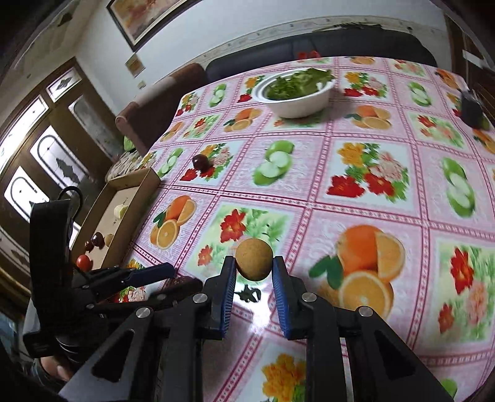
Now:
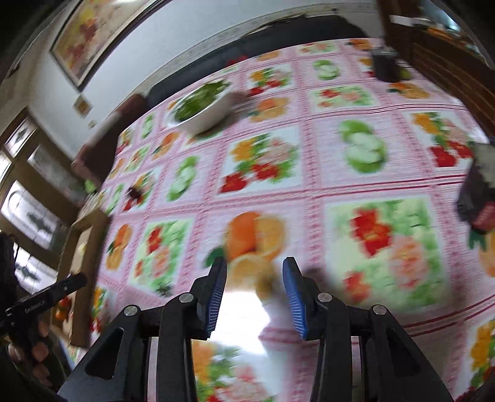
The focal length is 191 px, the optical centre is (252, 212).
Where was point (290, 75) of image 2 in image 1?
[386, 88]
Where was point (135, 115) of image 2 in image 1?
[192, 83]
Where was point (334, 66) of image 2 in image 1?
[426, 93]
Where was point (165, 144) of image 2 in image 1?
[241, 118]
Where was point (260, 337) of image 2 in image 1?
hidden
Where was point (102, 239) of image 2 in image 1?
[147, 205]
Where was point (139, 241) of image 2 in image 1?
[208, 222]
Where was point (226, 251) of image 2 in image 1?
[338, 263]
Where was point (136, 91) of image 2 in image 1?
[195, 60]
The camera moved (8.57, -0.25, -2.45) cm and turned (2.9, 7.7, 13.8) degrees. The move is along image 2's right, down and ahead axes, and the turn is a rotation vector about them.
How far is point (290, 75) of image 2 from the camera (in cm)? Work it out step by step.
In image 1: (386, 88)
Lens distortion: too large to triangulate
Depth by eye ≈ 31.1 cm
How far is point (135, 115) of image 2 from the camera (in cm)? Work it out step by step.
In image 1: (192, 83)
Lens distortion: too large to triangulate
Depth by eye ≈ 134.7 cm
